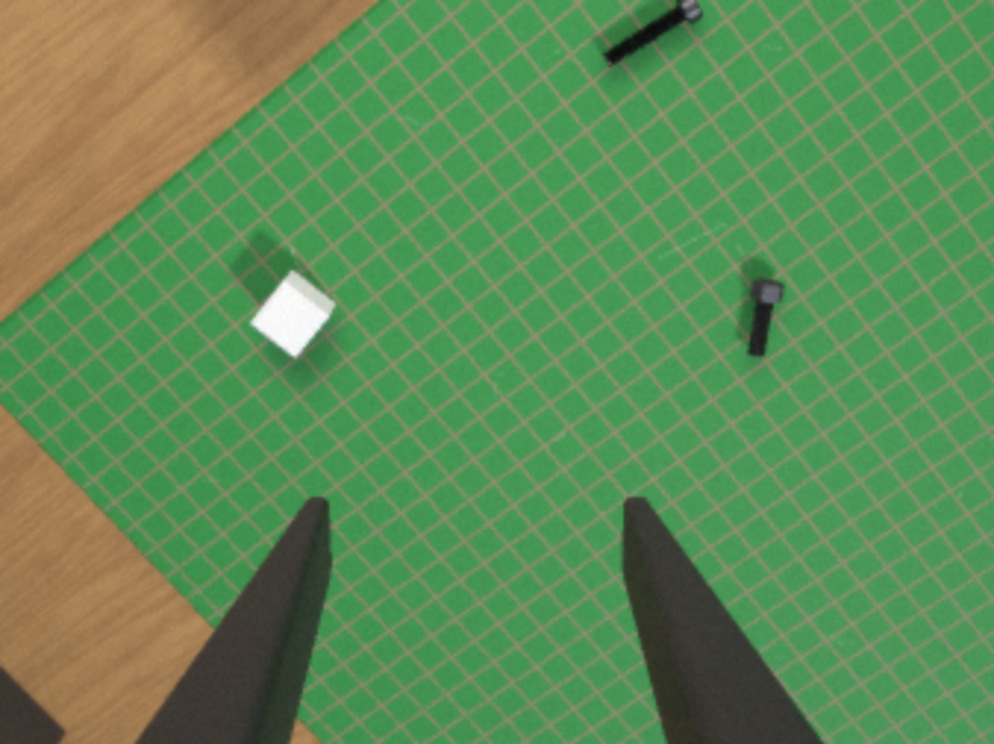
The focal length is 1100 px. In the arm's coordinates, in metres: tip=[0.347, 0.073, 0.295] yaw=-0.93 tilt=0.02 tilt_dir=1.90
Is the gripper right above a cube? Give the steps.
Cube: pixel (292, 313)
Where the gripper would land: (487, 217)
Offset right in the image ≈ -0.063 m
Offset up in the image ≈ -0.028 m
Image right, in the arm's axes = (cos(yaw), sin(yaw)) = (cos(-0.93), sin(-0.93)) = (0.598, -0.802)
Image up, in the arm's axes = (-sin(yaw), cos(yaw)) = (0.802, 0.598)
Move = offset right × image right + offset up × image up = -0.063 × (0.598, -0.802) + (-0.028) × (0.802, 0.598) = (-0.060, 0.034) m
Target = tip + move = (0.347, 0.073) + (-0.060, 0.034) = (0.287, 0.107) m
Distance to move = √((-0.060)² + 0.034²) = 0.069 m
Lined up (within 0.02 m)? 0.069 ≥ 0.02, so no
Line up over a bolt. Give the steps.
Bolt: pixel (654, 30)
Where the gripper would land: (487, 217)
Offset right in the image ≈ 0.051 m
Offset up in the image ≈ 0.060 m
Image right, in the arm's axes = (cos(yaw), sin(yaw)) = (cos(-0.93), sin(-0.93)) = (0.598, -0.802)
Image up, in the arm's axes = (-sin(yaw), cos(yaw)) = (0.802, 0.598)
Move = offset right × image right + offset up × image up = 0.051 × (0.598, -0.802) + 0.060 × (0.802, 0.598) = (0.079, -0.005) m
Target = tip + move = (0.347, 0.073) + (0.079, -0.005) = (0.426, 0.068) m
Distance to move = √(0.079² + (-0.005)²) = 0.079 m
Lined up before the move (within 0.02 m)? 0.079 ≥ 0.02, so no
